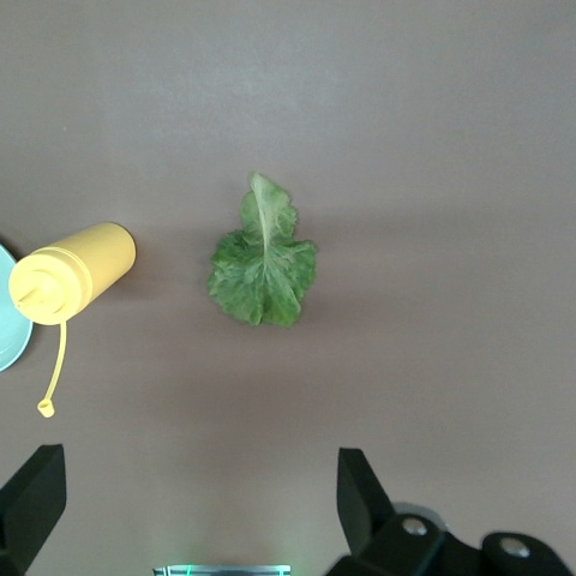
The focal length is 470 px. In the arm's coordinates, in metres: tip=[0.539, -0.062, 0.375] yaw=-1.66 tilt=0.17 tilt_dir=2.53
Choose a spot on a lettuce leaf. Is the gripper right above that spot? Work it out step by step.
Lettuce leaf: at (264, 269)
Going straight down, the gripper lands at: (251, 258)
Offset right in the picture: about 0.015 m
Offset up in the picture: about -0.012 m
Picture right, in the arm's axes = (cos(yaw), sin(yaw)) = (cos(-1.66), sin(-1.66)) = (-0.089, -0.996)
Picture up, in the arm's axes = (-sin(yaw), cos(yaw)) = (0.996, -0.089)
Move = offset right * picture right + offset up * picture up = 0.015 * (-0.089, -0.996) + (-0.012) * (0.996, -0.089) = (-0.013, -0.014) m
Target = tip + move = (0.539, -0.062) + (-0.013, -0.014) = (0.526, -0.076) m
Distance to move = sqrt((-0.013)^2 + (-0.014)^2) = 0.019 m
Lined up (within 0.02 m)? 0.019 < 0.02, so yes
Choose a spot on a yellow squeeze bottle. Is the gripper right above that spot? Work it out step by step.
Yellow squeeze bottle: at (64, 275)
Going straight down, the gripper lands at: (251, 258)
Offset right in the picture: about -0.146 m
Offset up in the picture: about 0.016 m, after correcting for the viewing angle (in raw pixels, the point is below the landing spot)
Picture right, in the arm's axes = (cos(yaw), sin(yaw)) = (cos(-1.66), sin(-1.66)) = (-0.089, -0.996)
Picture up, in the arm's axes = (-sin(yaw), cos(yaw)) = (0.996, -0.089)
Move = offset right * picture right + offset up * picture up = -0.146 * (-0.089, -0.996) + 0.016 * (0.996, -0.089) = (0.029, 0.144) m
Target = tip + move = (0.539, -0.062) + (0.029, 0.144) = (0.568, 0.082) m
Distance to move = sqrt(0.029^2 + 0.144^2) = 0.147 m
Lined up (within 0.02 m)? 0.147 >= 0.02, so no
